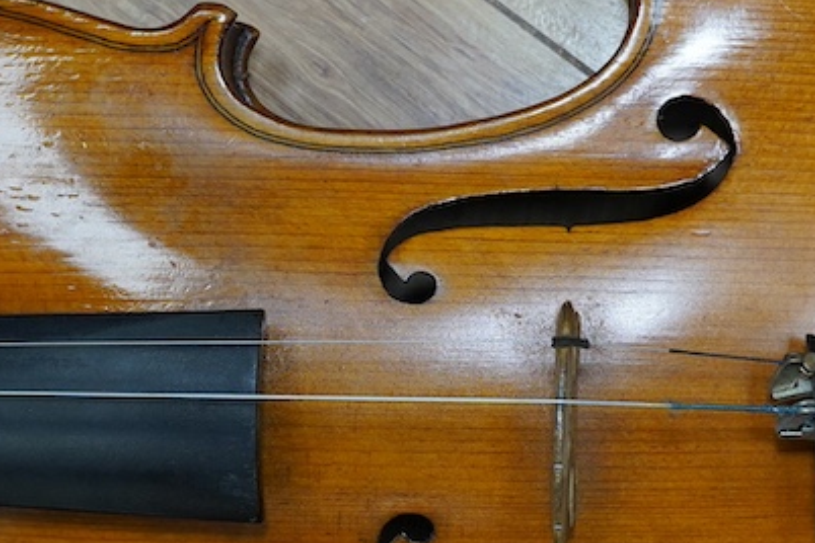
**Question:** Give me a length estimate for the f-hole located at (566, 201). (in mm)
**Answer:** 76 millimeters

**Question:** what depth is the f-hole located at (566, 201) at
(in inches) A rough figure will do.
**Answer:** 13 inches

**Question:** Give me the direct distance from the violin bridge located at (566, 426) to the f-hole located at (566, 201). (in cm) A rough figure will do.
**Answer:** 5 centimeters

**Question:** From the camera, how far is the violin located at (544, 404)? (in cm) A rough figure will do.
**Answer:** 33 centimeters

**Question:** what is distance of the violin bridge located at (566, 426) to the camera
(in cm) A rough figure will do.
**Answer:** 33 centimeters

